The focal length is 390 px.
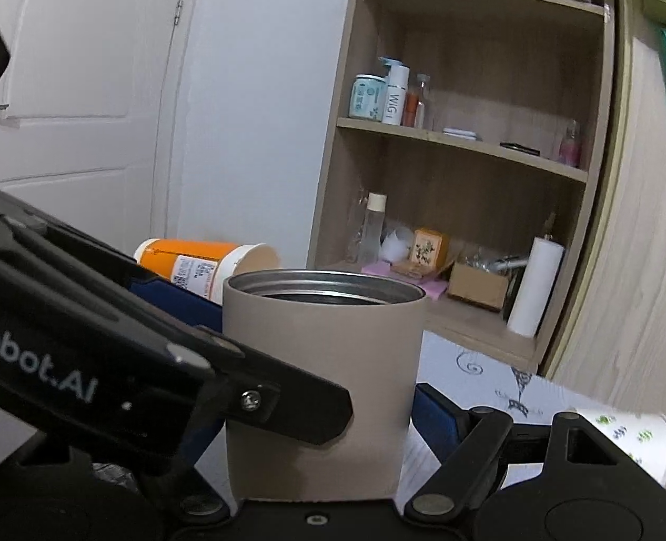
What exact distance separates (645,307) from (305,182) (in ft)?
3.21

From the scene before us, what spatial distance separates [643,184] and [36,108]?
143.4 cm

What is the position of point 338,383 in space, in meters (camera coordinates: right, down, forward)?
(0.002, 0.031, 0.106)

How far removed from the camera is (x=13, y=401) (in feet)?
0.14

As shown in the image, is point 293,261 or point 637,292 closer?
point 637,292

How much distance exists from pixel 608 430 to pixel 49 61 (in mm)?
1413

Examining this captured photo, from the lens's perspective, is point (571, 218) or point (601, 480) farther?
point (571, 218)

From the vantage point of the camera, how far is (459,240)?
0.91m

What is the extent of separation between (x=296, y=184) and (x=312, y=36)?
493mm

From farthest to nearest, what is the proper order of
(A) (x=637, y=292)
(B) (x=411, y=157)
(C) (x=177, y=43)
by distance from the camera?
(C) (x=177, y=43) → (B) (x=411, y=157) → (A) (x=637, y=292)

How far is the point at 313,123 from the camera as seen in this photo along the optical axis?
1139 millimetres

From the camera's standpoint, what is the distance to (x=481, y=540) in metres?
0.04

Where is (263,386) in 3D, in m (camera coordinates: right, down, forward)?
(-0.015, 0.025, 0.082)

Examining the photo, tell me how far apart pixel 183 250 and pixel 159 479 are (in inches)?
11.91

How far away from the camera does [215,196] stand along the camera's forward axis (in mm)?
1382

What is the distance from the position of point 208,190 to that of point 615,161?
129.5 centimetres

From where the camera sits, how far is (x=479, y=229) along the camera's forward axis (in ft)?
2.88

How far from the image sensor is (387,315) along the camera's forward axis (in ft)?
0.36

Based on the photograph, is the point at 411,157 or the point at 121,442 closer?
the point at 121,442

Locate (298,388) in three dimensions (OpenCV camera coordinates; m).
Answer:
(-0.008, 0.028, 0.090)

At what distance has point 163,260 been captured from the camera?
337mm

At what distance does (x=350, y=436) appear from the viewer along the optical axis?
107 mm

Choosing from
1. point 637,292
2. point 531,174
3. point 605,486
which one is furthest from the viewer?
point 531,174
